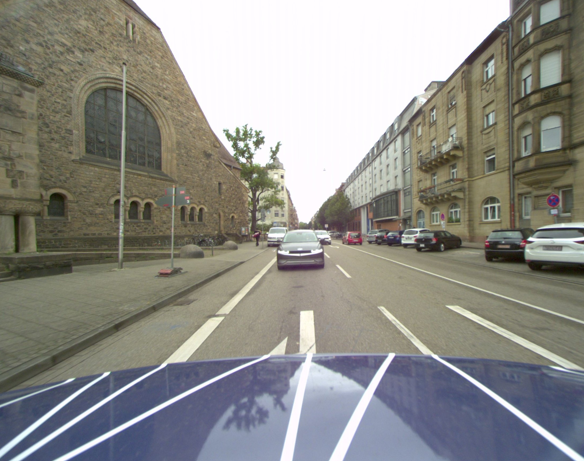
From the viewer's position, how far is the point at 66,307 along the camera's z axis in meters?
5.58

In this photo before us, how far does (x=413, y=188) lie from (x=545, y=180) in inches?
720

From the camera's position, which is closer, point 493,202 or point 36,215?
point 36,215

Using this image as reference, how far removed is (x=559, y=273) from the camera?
8.09m

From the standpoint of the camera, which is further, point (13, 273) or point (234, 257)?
point (234, 257)

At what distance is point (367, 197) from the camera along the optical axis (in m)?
55.0

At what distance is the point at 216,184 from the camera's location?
26.6 m

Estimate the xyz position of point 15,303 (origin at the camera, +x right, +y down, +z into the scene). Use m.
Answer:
(-6.11, 1.62, 5.90)

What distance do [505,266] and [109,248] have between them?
23.0 m

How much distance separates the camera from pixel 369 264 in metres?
11.8

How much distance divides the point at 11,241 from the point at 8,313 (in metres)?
5.30

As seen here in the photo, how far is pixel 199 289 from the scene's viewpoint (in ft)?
24.2

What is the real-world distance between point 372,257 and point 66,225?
729 inches

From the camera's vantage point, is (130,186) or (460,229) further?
(460,229)

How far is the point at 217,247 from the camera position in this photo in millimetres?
23142

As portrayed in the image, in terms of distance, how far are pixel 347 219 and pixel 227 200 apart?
1620 inches

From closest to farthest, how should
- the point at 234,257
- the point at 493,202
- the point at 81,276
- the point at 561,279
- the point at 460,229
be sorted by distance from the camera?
1. the point at 561,279
2. the point at 81,276
3. the point at 234,257
4. the point at 493,202
5. the point at 460,229

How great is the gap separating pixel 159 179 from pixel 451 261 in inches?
863

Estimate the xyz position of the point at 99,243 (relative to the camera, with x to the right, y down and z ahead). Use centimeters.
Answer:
(-1262, 86, 1708)

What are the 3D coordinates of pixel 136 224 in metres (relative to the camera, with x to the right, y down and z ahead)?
(-11.60, -0.47, 19.29)

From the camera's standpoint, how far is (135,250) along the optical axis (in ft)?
54.5

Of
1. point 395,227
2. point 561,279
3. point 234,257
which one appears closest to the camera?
point 561,279

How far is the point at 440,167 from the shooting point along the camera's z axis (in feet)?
78.1
